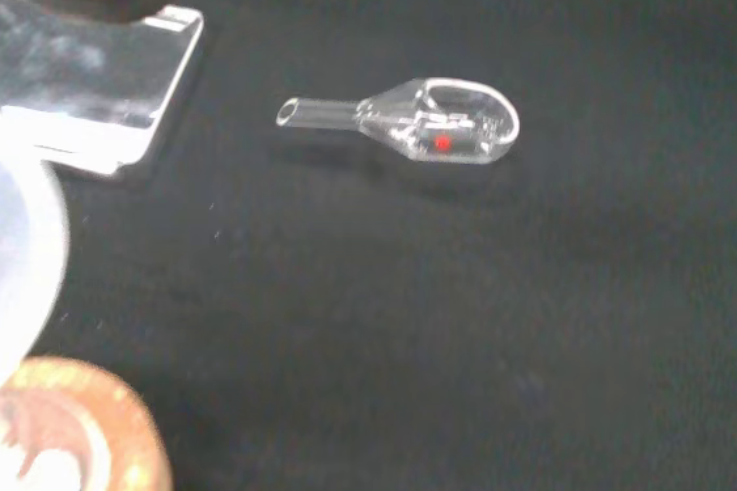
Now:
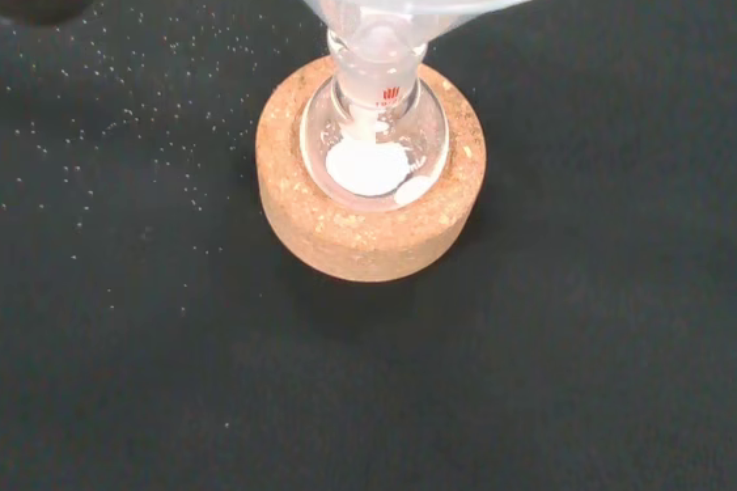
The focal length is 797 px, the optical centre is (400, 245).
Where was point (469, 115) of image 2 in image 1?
[136, 434]
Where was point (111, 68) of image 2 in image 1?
out of view
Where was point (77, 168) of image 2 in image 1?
out of view
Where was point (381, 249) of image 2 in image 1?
out of view
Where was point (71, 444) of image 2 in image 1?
out of view
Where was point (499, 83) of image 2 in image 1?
[209, 370]
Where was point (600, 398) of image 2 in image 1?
out of view
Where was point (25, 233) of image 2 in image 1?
out of view
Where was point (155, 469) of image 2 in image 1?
out of view
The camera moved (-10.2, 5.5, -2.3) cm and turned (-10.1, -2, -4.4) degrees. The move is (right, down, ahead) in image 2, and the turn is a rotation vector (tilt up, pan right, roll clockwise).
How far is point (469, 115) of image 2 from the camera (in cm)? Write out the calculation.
In image 1: (136, 434)
Lens distortion: small
With the camera's turn undone = (136, 434) rotated by (10.1, 2, 4.4) degrees = (164, 270)
Shift in x = 164 - 469 = -305 px
Pixels from centre = 164 - 400 = -236 px
Depth = (focal length * move right - pixels from centre * move ahead) / shift = (797 * (-10.2) - (-236) * (-2.3)) / (-305) = (-8129.4 - 542.8) / (-305) = -8672.2 / (-305) = 28.4 cm
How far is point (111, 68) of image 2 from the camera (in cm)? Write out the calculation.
In image 1: out of view, so can't triangulate
Depth ≈ 30.6 cm
